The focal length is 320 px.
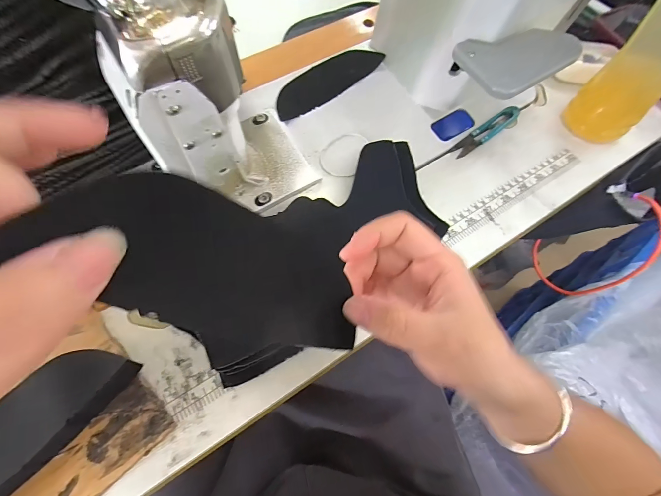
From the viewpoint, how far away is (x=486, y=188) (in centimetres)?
34.8

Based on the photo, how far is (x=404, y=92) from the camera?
0.379 meters

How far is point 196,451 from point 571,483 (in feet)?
0.971

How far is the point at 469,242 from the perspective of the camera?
31.9 centimetres

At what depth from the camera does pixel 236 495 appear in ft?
1.173

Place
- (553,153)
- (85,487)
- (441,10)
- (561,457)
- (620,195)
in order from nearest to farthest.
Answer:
(85,487), (561,457), (441,10), (553,153), (620,195)

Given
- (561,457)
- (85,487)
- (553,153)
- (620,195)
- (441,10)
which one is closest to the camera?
(85,487)

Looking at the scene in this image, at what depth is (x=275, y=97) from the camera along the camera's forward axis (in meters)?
0.366

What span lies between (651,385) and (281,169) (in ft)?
2.740

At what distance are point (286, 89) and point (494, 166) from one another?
251 millimetres

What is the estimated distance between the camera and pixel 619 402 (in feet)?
1.822

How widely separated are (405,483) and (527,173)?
36.4 cm

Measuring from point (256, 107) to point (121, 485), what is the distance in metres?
0.357

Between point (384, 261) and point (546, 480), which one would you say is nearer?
point (384, 261)

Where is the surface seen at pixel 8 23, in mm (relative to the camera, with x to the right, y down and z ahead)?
(-174, -121, 174)

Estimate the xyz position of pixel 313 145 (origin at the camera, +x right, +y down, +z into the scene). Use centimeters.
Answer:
(-1.9, -11.3, 35.4)

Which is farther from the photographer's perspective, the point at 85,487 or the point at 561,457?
the point at 561,457

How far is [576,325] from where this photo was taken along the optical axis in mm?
447

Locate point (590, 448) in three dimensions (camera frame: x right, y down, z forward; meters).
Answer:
(0.202, 0.155, 0.250)

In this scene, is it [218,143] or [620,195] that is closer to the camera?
[218,143]

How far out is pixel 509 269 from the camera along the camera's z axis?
76.3cm

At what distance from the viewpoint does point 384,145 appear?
322 millimetres

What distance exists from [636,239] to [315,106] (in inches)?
27.00
